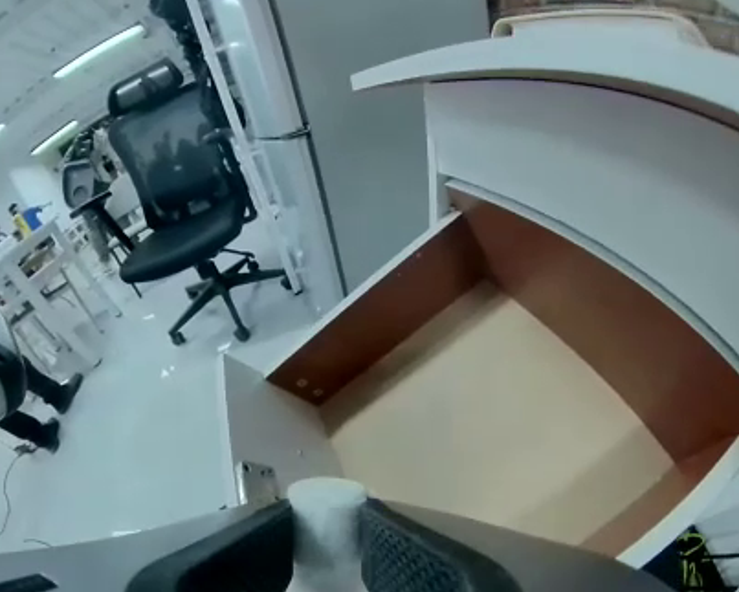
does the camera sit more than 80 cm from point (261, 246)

yes

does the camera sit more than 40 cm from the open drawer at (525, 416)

no

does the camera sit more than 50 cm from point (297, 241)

yes

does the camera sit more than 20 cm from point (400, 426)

yes

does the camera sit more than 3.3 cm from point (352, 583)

yes

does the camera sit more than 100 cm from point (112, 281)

yes

